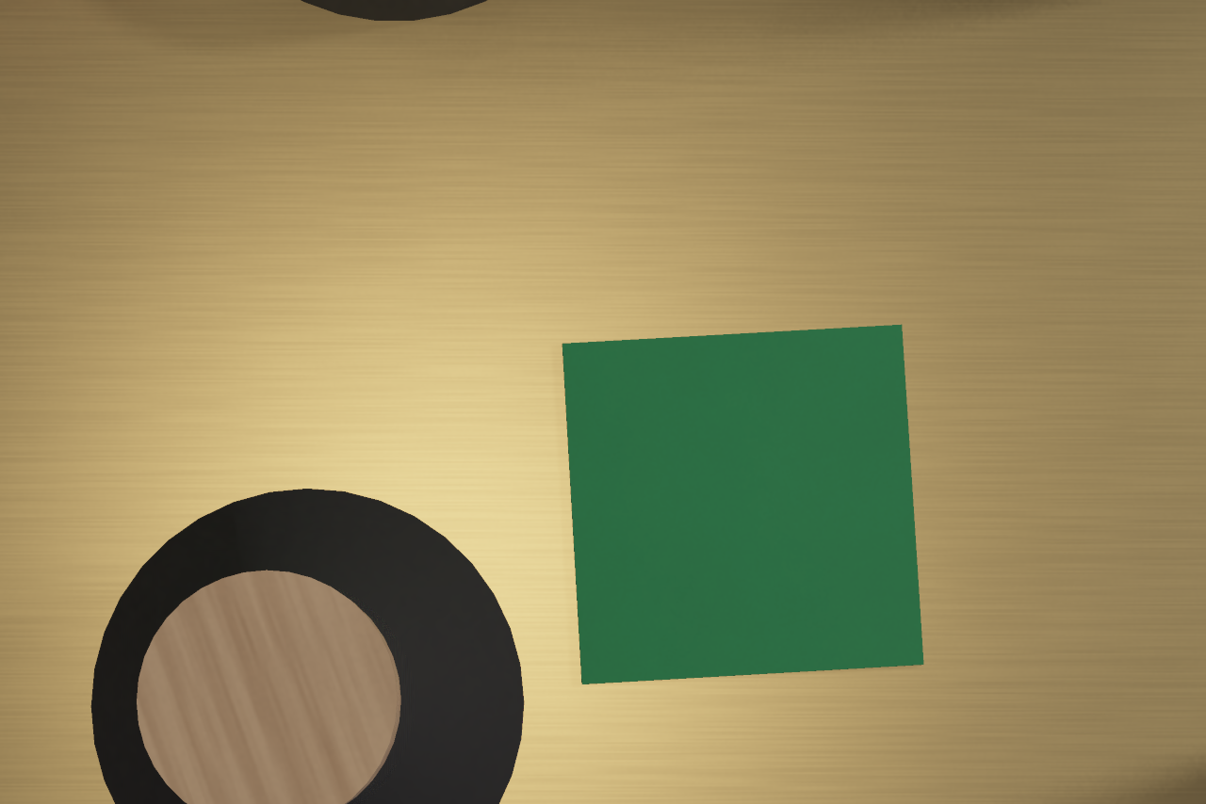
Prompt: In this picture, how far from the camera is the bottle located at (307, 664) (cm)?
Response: The depth is 45.8 centimeters.

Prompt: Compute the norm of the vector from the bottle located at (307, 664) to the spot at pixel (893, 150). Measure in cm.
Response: approx 26.5 centimeters

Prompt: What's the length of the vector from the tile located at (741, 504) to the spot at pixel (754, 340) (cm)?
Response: About 2.9 centimeters apart.

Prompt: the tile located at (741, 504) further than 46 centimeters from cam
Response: Yes

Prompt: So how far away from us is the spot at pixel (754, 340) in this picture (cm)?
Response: Roughly 69.3 centimeters.

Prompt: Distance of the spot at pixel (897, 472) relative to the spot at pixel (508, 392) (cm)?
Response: It comes to 6.9 centimeters.

